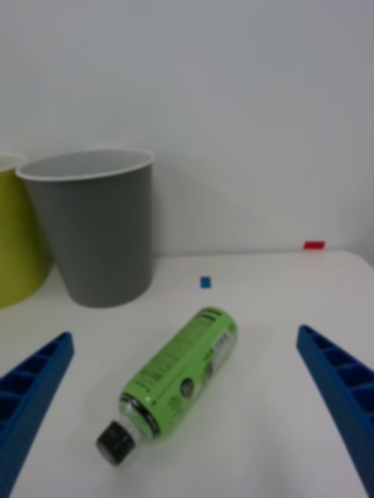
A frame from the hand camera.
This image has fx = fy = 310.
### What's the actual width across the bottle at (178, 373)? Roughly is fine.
Roughly 64 mm

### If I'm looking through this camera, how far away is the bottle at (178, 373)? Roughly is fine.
Roughly 320 mm

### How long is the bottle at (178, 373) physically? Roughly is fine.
Roughly 205 mm

